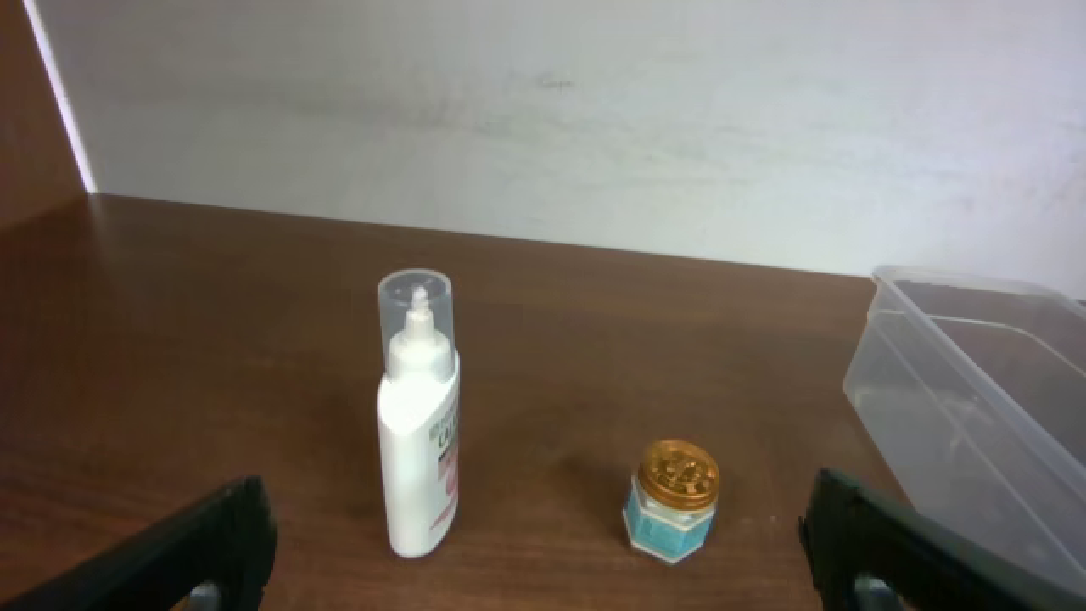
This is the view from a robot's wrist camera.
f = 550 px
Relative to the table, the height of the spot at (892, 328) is 7.6 centimeters.
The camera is 24.7 centimeters above the table.
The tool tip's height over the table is 17.1 centimeters.
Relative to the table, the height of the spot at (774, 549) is 0.0 centimeters.
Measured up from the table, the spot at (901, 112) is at 18.0 centimeters.
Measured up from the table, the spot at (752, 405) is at 0.0 centimeters.
